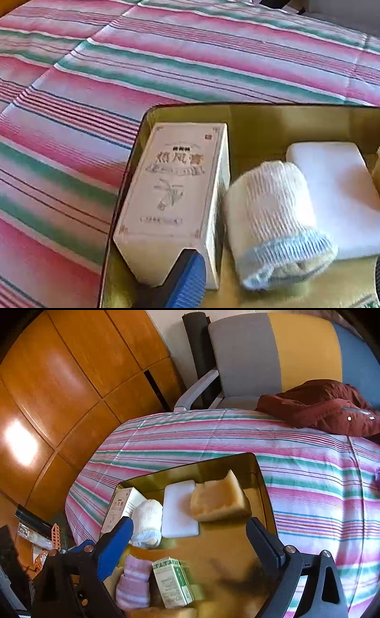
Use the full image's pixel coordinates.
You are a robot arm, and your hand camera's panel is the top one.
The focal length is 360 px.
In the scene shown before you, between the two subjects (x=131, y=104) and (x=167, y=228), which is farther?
(x=131, y=104)

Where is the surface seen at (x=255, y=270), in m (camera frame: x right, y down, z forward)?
(0.033, 0.062, 0.180)

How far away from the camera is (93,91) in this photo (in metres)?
0.360

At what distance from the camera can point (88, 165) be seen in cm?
29.2

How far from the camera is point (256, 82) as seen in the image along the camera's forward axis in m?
0.354

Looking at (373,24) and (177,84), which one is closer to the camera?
(177,84)

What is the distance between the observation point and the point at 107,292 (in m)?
0.169

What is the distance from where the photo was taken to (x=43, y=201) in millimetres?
268

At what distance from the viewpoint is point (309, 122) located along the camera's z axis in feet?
0.849

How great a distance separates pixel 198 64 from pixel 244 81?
59mm

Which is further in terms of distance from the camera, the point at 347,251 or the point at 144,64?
the point at 144,64

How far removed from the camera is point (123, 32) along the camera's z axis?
0.450 metres

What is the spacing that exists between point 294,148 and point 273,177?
0.061 m

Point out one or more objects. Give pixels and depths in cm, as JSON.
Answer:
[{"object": "white sock", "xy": [274, 225], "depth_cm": 18.7}, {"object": "cream box", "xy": [174, 196], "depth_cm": 19.7}]

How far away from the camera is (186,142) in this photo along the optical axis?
228 millimetres

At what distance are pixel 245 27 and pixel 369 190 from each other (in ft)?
0.958

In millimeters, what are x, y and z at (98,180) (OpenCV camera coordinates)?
(-75, 20, 280)

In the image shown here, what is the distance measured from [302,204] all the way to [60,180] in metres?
0.194
